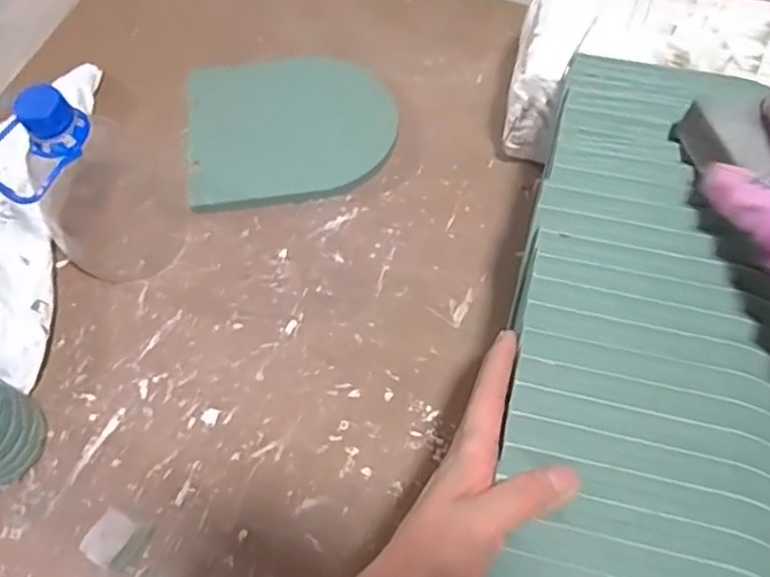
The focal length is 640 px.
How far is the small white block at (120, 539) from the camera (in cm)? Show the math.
Edges: (90, 528), (141, 557)
Real span ≈ 3.6 cm
Apparent span = sqrt((141 - 90)^2 + (557 - 528)^2) = 59 px
Depth = focal length * real span / apparent span = 640 * 3.6 / 59 = 39.1 cm
